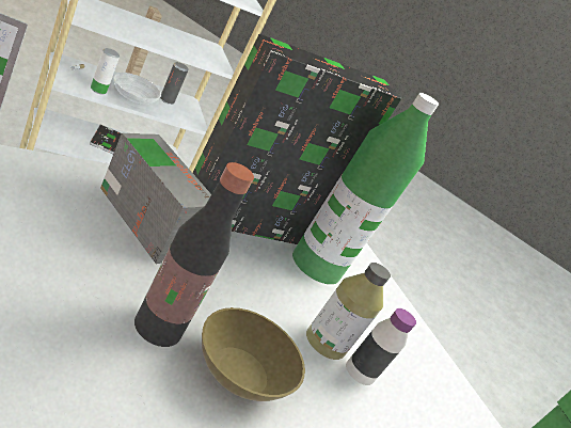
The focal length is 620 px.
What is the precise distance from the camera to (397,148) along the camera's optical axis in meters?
0.86

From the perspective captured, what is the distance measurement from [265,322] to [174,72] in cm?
142.1

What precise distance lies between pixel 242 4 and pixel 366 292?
125.9cm

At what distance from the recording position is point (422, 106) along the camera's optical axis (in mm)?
856

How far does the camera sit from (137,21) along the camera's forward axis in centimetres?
192.2

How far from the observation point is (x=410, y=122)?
86.3cm

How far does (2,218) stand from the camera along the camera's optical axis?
28.95 inches

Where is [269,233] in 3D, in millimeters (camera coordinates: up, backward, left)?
(-31, -991, 26)

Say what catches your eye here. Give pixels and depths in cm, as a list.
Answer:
- bottle [348, 312]: 79.2 cm
- box [152, 190]: 80.4 cm

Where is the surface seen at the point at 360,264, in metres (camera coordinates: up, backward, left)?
(-0.087, -1.078, -0.127)

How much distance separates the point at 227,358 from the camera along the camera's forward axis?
0.73 m

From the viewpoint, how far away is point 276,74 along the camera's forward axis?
0.82m

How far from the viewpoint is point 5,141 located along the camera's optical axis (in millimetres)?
2205
